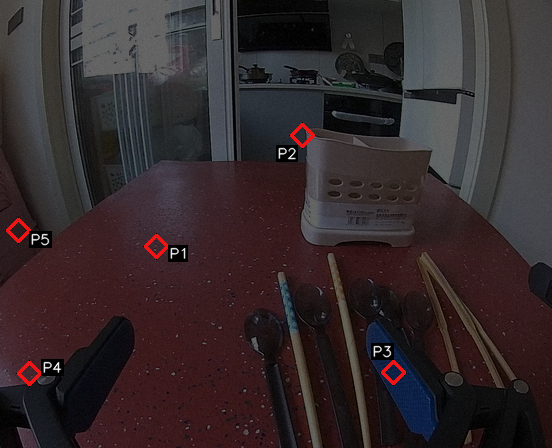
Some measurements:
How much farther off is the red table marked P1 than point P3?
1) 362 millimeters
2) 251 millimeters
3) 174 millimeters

2)

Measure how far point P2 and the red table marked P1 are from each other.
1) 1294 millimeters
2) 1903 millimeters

2)

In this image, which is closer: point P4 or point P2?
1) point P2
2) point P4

2)

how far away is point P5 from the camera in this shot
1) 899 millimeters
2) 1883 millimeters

1)

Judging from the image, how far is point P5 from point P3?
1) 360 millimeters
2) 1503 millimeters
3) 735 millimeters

2)

